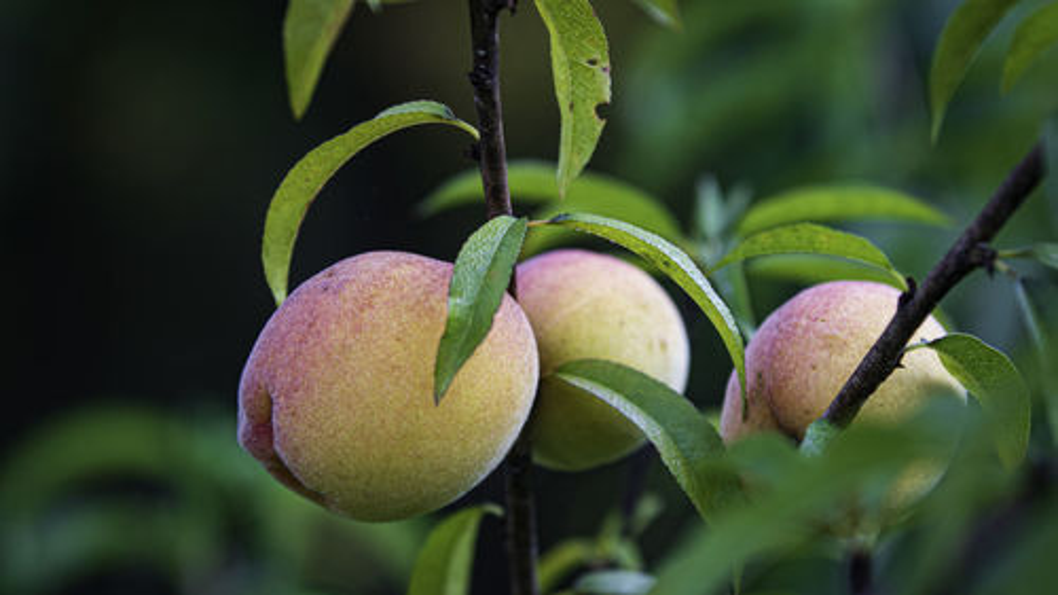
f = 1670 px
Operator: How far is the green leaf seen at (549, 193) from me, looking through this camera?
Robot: 19.2 inches
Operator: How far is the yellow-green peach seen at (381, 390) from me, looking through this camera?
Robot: 13.3 inches
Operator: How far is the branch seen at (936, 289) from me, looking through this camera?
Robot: 12.6 inches
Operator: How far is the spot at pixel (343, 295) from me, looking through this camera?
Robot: 13.7 inches
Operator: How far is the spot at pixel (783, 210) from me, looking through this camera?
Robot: 18.5 inches
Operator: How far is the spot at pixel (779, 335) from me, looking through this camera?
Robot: 14.8 inches
